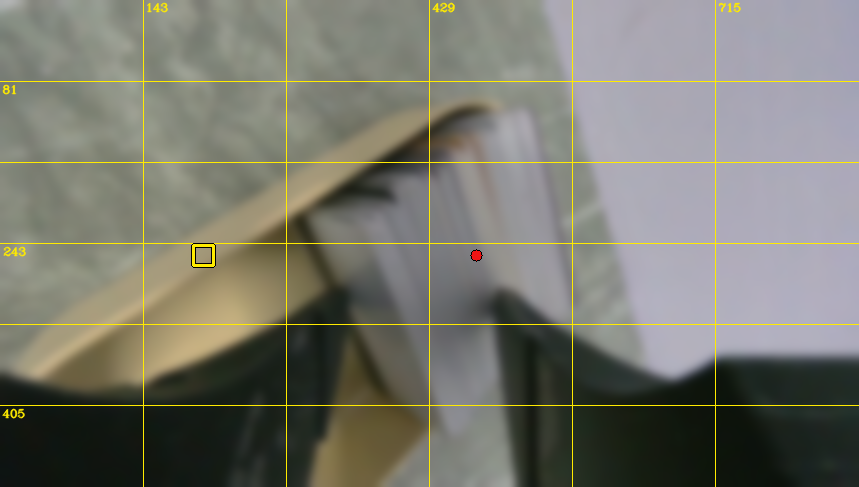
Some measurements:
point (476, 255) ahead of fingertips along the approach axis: 0.5 cm.
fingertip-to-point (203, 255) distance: 6.7 cm.
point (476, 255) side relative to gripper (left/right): Right.
